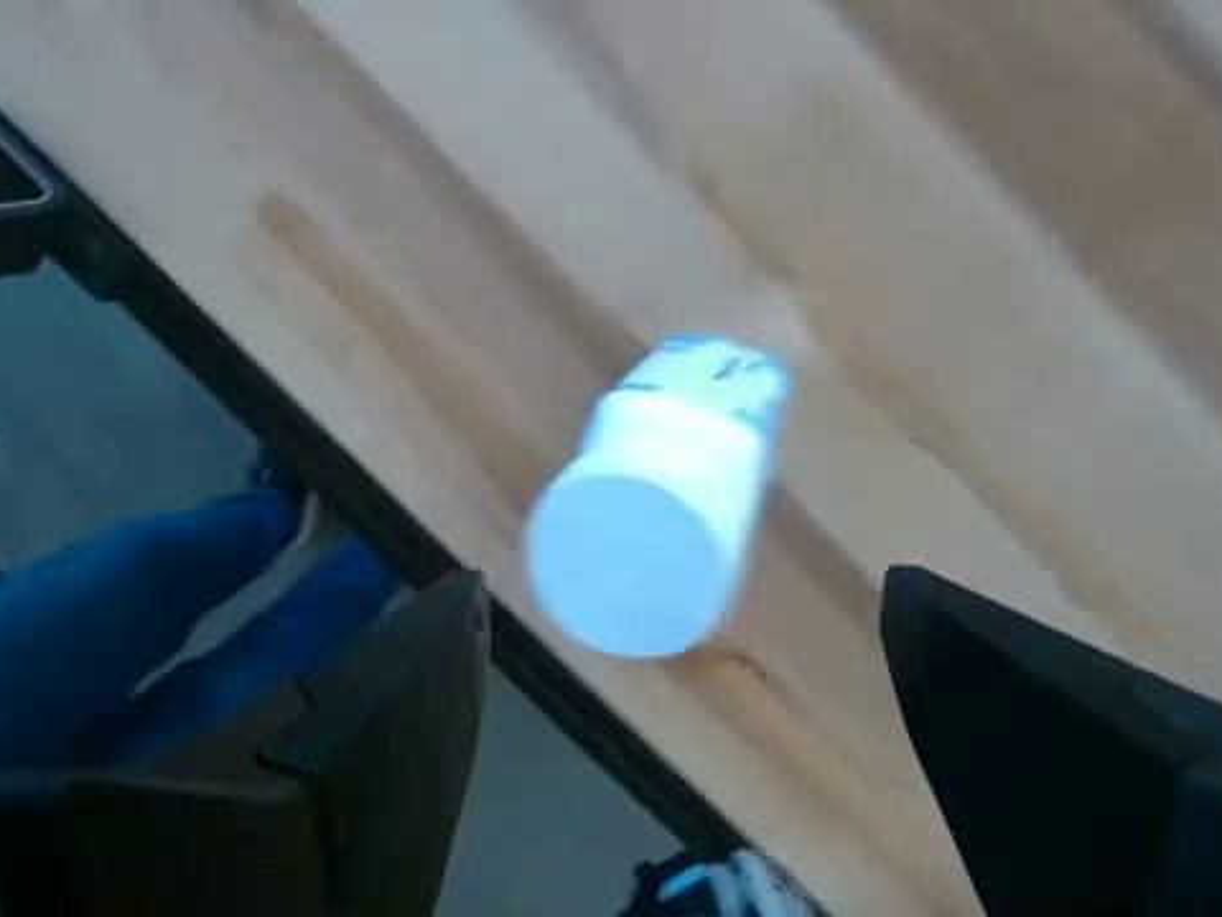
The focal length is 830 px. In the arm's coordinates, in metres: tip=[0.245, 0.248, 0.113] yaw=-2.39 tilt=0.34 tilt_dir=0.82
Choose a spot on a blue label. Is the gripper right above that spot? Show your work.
Blue label: pixel (711, 375)
Where the gripper would land: (817, 370)
Gap right in the image ≈ -0.021 m
Gap up in the image ≈ 0.006 m
Image right, in the arm's axes = (cos(yaw), sin(yaw)) = (cos(-2.39), sin(-2.39)) = (-0.731, -0.683)
Image up, in the arm's axes = (-sin(yaw), cos(yaw)) = (0.683, -0.731)
Move = gap right × image right + gap up × image up = -0.021 × (-0.731, -0.683) + 0.006 × (0.683, -0.731) = (0.019, 0.010) m
Target = tip + move = (0.245, 0.248) + (0.019, 0.010) = (0.264, 0.258) m
Distance to move = √(0.019² + 0.010²) = 0.021 m
Lined up (within 0.02 m)? 0.021 ≥ 0.02, so no
